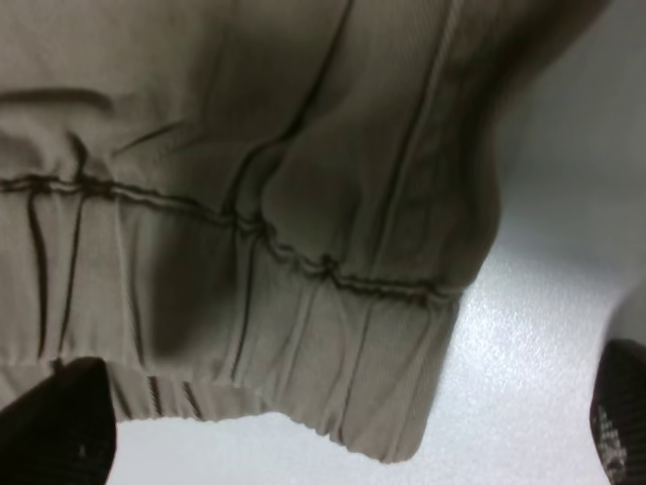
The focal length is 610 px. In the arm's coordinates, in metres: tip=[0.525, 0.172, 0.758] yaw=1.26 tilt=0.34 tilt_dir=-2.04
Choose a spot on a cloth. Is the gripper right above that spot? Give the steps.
Cloth: at (249, 209)
Where the gripper would land: (347, 392)
Error right in the picture ≈ -0.021 m
Error up in the picture ≈ 0.036 m
Picture right, in the arm's axes = (cos(yaw), sin(yaw)) = (cos(1.26), sin(1.26)) = (0.306, 0.952)
Picture up, in the arm's axes = (-sin(yaw), cos(yaw)) = (-0.952, 0.306)
Move = error right * picture right + error up * picture up = -0.021 * (0.306, 0.952) + 0.036 * (-0.952, 0.306) = (-0.041, -0.009) m
Target = tip + move = (0.525, 0.172) + (-0.041, -0.009) = (0.484, 0.163) m
Length of the move = sqrt((-0.041)^2 + (-0.009)^2) = 0.042 m
Lined up (within 0.02 m)? 0.042 >= 0.02, so no
